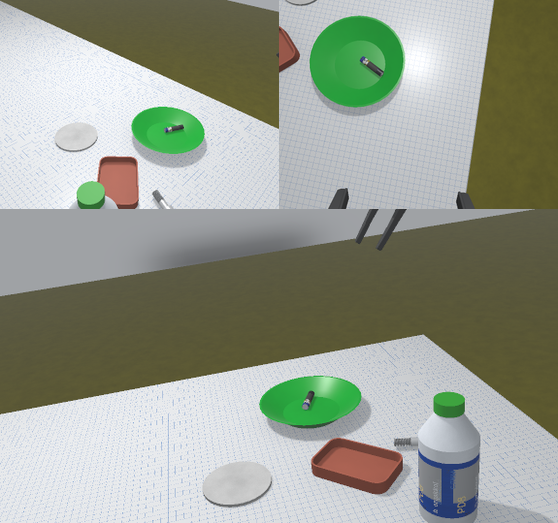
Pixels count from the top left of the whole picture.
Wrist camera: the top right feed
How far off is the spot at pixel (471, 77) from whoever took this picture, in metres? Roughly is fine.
0.36 metres
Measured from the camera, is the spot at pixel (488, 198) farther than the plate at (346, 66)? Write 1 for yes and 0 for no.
1
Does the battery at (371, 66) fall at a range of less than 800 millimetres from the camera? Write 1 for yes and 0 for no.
1
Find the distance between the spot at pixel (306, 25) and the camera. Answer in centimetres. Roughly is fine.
35 centimetres
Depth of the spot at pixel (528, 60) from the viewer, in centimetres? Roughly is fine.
119 centimetres
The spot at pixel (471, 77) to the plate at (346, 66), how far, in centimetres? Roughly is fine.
21 centimetres
